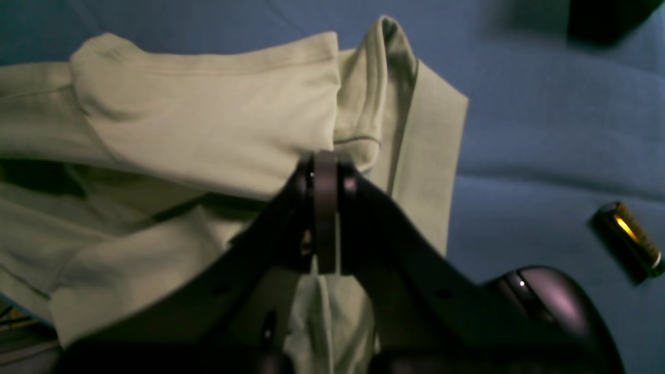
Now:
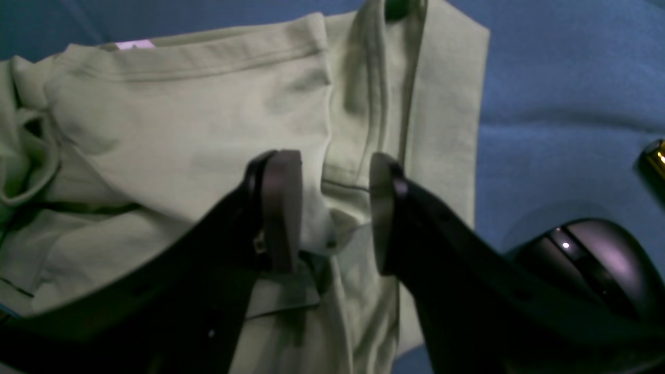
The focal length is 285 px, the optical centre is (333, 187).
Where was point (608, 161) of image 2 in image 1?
[566, 216]
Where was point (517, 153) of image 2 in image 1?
[487, 204]
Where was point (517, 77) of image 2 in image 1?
[493, 137]
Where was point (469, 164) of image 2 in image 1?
[445, 210]
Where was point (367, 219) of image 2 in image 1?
hidden
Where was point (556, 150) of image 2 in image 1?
[521, 203]
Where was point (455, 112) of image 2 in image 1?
[437, 164]
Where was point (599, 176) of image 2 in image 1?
[557, 229]
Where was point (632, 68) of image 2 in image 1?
[595, 136]
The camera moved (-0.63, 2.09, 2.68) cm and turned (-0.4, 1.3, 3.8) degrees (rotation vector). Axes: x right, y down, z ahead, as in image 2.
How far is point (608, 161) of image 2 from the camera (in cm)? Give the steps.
Match in image 1: (566, 216)
Lens distortion: small
Corrected for the turn = (566, 216) rotated by (0.4, -1.3, -3.8) degrees = (557, 198)
Shift in x = 557 − 608 = -51 px
Pixels from centre = 557 − 333 = 224 px
Depth = (focal length × move right − pixels from centre × move ahead) / shift = (285 × (-0.63) − 224 × 2.68) / (-51) = (-179.55 − 600.32) / (-51) = -779.87 / (-51) = 15.3 cm
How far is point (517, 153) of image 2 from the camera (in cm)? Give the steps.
Match in image 1: (487, 204)
Lens distortion: small
Corrected for the turn = (487, 204) rotated by (0.4, -1.3, -3.8) degrees = (479, 192)
Shift in y = 192 − 153 = 39 px
Pixels from centre = 192 − 187 = 5 px
Depth = (focal length × move down − pixels from centre × move ahead) / shift = (285 × 2.09 − 5 × 2.68) / 39 = (595.65 − 13.4) / 39 = 582.25 / 39 = 14.9 cm
